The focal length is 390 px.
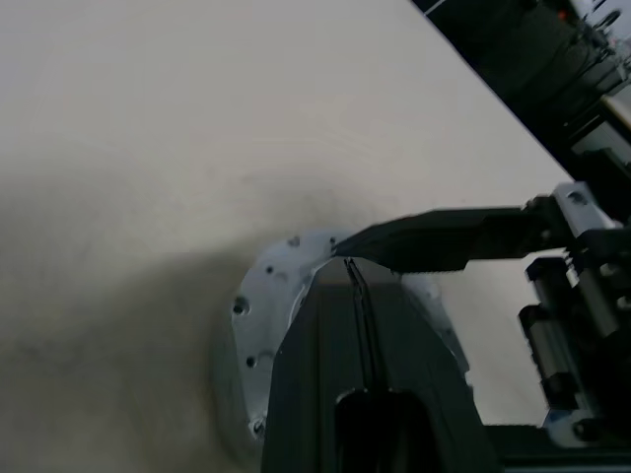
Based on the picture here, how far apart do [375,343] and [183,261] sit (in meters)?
0.12

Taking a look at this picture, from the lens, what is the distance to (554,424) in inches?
3.94

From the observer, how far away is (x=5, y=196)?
0.445 ft

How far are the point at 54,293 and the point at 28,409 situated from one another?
0.118ft

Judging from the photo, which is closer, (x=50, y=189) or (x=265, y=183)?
(x=50, y=189)

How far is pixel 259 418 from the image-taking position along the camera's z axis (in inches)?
4.25

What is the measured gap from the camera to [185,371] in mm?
137

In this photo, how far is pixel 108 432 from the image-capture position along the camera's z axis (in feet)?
0.38

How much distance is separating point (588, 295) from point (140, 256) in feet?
0.51

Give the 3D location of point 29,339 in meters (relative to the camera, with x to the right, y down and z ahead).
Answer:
(-0.087, 0.031, 0.117)

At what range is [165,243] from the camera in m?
0.16

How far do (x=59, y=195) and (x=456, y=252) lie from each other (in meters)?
0.15

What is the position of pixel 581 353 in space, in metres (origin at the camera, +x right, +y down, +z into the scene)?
(0.083, 0.036, 0.120)

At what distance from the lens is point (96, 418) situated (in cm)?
11.6

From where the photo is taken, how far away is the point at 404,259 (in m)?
0.15

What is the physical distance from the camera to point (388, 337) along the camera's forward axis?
0.212 ft

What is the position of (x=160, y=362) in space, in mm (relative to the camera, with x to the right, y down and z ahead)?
(-54, 43, 134)

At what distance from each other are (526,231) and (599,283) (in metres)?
0.03

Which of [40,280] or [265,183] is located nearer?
[40,280]

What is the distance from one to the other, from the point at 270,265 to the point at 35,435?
8.2 centimetres
